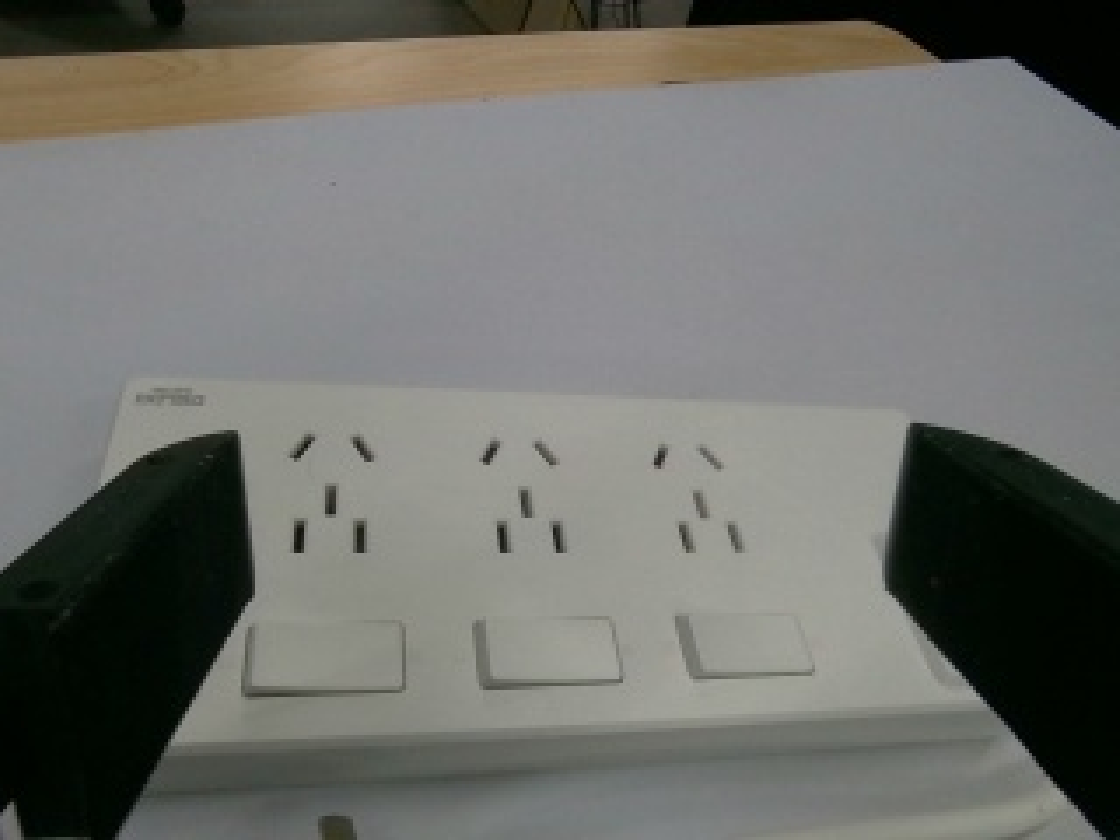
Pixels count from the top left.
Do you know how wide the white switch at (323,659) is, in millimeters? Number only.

12

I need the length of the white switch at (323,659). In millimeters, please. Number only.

29

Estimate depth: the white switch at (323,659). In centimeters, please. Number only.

14.1

